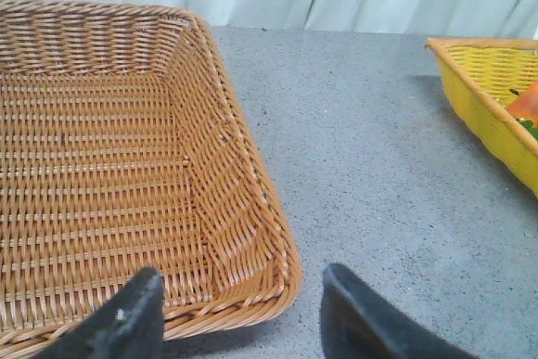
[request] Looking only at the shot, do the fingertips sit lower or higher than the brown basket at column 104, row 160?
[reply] lower
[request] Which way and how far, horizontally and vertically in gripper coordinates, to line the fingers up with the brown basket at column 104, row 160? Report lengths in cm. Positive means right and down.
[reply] (-10.4, 3.4)
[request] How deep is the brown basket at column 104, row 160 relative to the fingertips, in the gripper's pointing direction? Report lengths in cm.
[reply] 24.9
